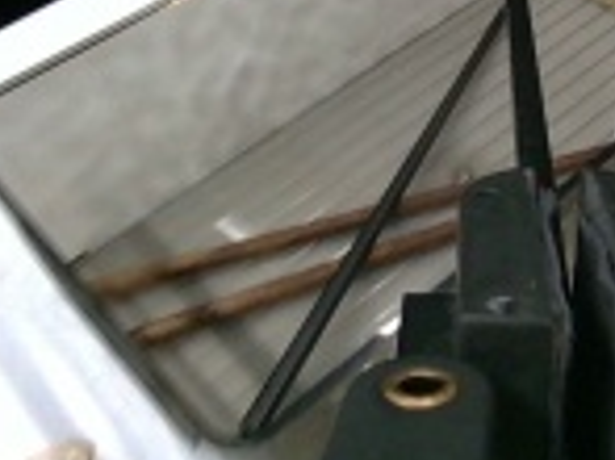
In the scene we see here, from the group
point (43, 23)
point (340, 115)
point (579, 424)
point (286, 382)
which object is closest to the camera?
point (579, 424)

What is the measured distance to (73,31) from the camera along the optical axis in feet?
1.443

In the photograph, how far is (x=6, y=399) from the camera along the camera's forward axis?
31.1 cm

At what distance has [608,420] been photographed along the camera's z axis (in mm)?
76

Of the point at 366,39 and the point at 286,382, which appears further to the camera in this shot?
the point at 366,39

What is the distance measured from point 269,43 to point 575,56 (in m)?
0.123

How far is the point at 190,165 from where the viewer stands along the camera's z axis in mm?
349

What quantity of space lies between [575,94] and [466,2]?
0.251 feet

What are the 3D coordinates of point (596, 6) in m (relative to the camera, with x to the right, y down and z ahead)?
(0.124, -0.097, 0.374)

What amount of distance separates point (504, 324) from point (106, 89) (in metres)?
0.256

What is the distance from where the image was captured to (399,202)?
0.324 metres

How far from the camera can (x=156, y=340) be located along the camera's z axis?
307mm

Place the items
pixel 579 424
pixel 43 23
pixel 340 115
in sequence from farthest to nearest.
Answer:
pixel 43 23, pixel 340 115, pixel 579 424

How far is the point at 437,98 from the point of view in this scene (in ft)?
1.172

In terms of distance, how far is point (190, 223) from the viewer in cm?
34.3

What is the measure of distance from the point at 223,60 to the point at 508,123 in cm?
10.8

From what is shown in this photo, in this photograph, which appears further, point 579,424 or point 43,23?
point 43,23

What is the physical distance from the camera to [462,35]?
380 millimetres

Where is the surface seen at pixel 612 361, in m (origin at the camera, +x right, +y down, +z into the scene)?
(0.026, 0.011, 0.075)

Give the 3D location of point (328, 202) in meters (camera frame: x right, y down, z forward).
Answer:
(0.009, -0.010, 0.334)

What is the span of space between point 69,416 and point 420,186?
0.137m

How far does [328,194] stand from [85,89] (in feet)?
0.295
